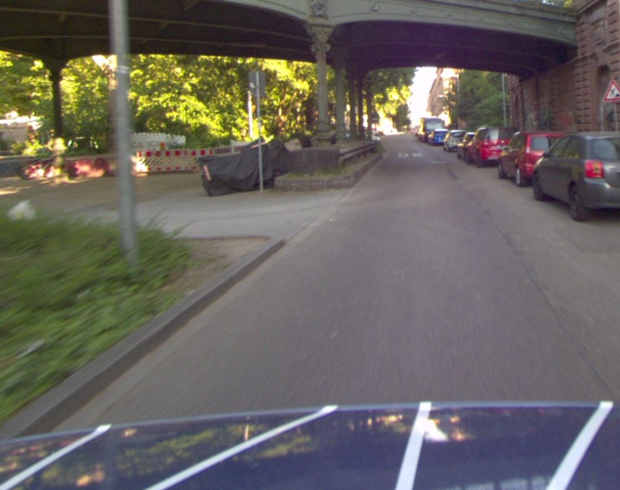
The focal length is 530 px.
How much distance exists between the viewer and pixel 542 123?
93.7 ft

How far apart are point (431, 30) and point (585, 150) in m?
13.7

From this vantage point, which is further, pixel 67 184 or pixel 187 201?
pixel 67 184

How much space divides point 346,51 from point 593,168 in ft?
44.7

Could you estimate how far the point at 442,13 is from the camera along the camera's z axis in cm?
1785

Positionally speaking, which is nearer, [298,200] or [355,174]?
[298,200]

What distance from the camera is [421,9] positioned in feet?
54.6

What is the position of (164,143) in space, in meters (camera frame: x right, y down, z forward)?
(-7.21, -5.45, 29.83)

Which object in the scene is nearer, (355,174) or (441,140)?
(355,174)

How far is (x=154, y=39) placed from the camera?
19994 mm

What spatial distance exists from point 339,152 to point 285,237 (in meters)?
8.45

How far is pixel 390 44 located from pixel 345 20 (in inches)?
199

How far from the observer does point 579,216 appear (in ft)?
25.8

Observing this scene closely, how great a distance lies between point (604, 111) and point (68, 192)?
20040 millimetres

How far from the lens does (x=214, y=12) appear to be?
17.3m

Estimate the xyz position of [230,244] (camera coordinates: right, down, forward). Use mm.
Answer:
(-1104, -64, 8806)

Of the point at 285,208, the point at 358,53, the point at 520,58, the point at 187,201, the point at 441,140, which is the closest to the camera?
the point at 285,208

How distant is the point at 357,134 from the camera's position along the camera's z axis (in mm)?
23907

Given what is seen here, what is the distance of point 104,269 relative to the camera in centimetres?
594

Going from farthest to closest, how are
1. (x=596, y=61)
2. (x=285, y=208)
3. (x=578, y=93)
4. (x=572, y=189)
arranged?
(x=578, y=93), (x=596, y=61), (x=285, y=208), (x=572, y=189)

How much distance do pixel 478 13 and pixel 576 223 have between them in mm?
12803

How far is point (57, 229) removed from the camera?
6.40m

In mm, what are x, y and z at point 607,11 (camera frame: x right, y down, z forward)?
(11251, -8640, 17288)
